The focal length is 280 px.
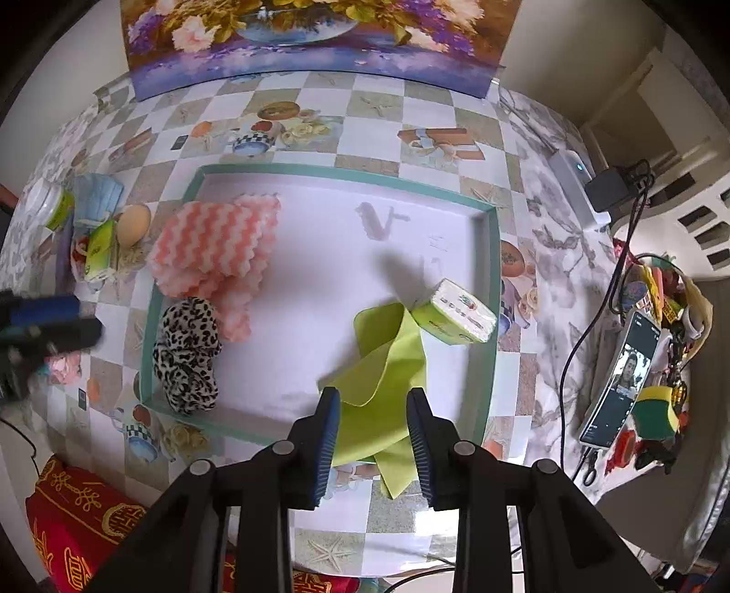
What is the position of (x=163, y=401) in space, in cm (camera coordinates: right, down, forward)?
(-18.6, 7.3, 19.5)

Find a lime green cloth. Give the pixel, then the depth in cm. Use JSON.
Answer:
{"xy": [388, 364], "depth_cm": 20.3}

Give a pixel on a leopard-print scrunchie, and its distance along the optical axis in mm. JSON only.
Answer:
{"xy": [187, 351], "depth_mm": 180}

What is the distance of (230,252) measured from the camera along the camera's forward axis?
19.8 centimetres

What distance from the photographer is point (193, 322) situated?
0.18 m

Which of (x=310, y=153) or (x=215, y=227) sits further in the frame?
(x=310, y=153)

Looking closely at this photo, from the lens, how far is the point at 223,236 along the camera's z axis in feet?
0.65

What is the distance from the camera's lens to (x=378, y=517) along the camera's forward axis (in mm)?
211

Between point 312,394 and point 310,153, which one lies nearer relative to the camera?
point 312,394

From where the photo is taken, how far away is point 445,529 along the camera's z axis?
8.43 inches

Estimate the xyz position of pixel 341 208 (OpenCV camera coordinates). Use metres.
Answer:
(-0.027, -0.104, 0.244)

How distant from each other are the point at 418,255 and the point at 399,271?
0.077 feet

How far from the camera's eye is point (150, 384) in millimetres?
191

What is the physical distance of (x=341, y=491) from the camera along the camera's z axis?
0.698 feet

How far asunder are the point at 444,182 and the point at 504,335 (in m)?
0.17

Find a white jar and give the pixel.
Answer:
(45, 205)

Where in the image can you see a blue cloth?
[97,196]

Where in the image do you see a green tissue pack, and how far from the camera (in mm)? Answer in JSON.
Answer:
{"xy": [461, 314], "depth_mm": 175}

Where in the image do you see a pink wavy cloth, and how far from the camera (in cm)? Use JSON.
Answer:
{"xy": [214, 241], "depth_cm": 19.4}

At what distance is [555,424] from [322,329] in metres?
0.26

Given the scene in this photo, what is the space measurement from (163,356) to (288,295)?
121 mm

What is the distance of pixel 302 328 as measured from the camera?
0.23 metres

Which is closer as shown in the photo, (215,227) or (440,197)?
(215,227)
